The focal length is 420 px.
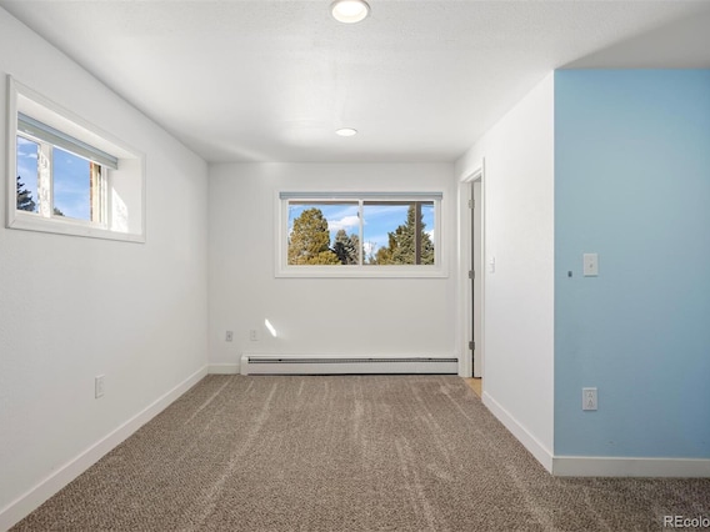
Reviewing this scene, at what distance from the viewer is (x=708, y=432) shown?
2.36m

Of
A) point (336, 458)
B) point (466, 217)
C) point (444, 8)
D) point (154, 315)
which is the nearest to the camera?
point (444, 8)

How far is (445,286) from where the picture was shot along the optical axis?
4619 millimetres

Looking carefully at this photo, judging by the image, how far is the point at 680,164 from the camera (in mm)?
2363

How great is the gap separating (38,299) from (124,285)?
2.69 ft

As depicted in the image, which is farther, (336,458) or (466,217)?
(466,217)

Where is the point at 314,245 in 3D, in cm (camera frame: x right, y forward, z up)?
(-46, 475, 23)

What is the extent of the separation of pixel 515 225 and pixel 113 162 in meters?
2.86

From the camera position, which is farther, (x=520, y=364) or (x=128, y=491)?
(x=520, y=364)

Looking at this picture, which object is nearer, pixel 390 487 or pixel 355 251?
pixel 390 487

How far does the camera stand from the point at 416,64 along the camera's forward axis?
2.30 m

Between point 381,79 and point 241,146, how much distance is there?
73.6 inches

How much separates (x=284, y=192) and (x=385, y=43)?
2708 millimetres

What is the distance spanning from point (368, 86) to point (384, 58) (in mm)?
373

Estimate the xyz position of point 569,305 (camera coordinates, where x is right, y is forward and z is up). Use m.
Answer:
(1.18, 2.36, -0.22)

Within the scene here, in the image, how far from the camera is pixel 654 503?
6.83ft

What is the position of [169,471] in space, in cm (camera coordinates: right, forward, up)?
(-104, 234, -115)

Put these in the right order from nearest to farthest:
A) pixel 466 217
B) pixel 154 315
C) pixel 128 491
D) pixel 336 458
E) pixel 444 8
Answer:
pixel 444 8
pixel 128 491
pixel 336 458
pixel 154 315
pixel 466 217

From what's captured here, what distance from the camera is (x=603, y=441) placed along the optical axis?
2.38 m

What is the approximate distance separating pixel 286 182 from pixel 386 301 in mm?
1692

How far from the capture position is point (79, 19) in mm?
1843

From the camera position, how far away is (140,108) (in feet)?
9.60

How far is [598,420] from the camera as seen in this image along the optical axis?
7.79ft
